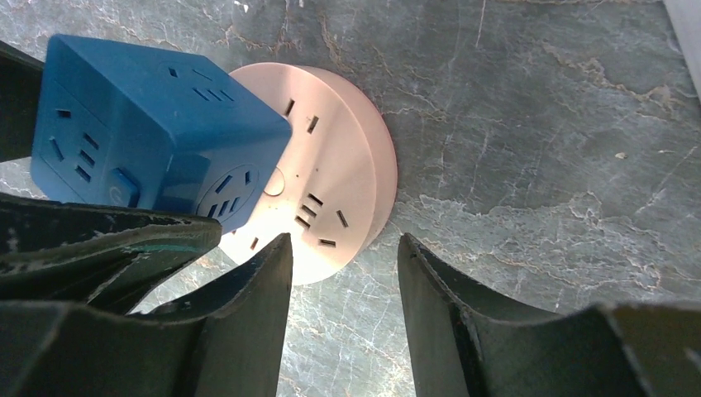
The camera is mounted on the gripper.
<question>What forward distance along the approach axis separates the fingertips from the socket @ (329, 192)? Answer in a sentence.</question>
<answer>The fingertips would draw level with the socket @ (329, 192) after a forward move of 15 mm.</answer>
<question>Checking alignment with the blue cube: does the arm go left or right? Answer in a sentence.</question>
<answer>To bring the tool in line with the blue cube, nudge it left.</answer>
